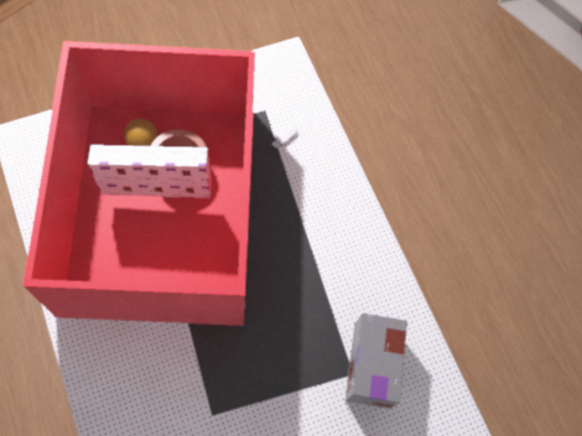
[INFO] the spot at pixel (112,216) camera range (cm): 109.7
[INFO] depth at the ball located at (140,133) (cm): 110.2
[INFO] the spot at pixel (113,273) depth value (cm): 105.7
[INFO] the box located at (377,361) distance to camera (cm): 96.4
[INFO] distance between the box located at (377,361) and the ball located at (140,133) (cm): 53.8
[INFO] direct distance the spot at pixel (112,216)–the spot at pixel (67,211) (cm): 8.0
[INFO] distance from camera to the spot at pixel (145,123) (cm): 111.2
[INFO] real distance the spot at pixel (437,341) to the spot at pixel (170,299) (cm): 44.1
